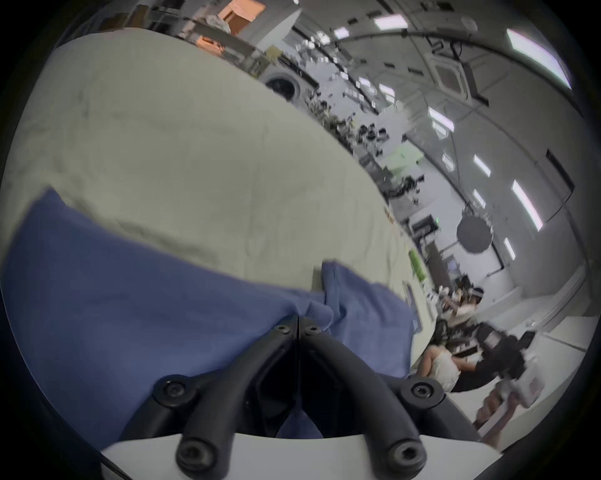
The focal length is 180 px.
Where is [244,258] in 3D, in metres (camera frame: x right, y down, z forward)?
(-0.045, 0.015, 0.136)

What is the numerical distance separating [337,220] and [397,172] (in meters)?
5.586

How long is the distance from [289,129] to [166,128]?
341 mm

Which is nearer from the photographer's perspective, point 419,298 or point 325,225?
point 325,225

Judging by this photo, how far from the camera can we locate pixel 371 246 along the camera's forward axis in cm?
38.3

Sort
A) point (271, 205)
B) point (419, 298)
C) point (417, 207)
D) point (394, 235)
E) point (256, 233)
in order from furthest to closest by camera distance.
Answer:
1. point (417, 207)
2. point (394, 235)
3. point (419, 298)
4. point (271, 205)
5. point (256, 233)

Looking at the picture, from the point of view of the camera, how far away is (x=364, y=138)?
174.96 inches

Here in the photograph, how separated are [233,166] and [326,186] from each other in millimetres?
225

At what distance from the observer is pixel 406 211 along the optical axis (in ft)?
14.462

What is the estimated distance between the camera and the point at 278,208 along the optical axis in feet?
0.662

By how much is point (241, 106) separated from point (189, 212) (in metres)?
0.305

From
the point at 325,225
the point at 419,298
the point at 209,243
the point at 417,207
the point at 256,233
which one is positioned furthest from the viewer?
the point at 417,207

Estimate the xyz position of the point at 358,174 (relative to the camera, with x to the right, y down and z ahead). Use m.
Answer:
(0.292, -0.338, 0.836)

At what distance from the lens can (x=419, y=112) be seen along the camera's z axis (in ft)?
16.039

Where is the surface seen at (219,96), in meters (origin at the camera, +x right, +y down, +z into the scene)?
(-0.156, -0.278, 0.243)

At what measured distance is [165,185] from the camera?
0.356ft

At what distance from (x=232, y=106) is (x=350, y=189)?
1.285 ft

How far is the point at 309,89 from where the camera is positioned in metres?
1.498

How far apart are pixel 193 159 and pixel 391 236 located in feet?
2.110

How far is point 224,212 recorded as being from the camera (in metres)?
0.142

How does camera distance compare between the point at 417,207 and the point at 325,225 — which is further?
the point at 417,207

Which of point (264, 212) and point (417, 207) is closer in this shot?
point (264, 212)

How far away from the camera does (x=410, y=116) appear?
510.6 centimetres
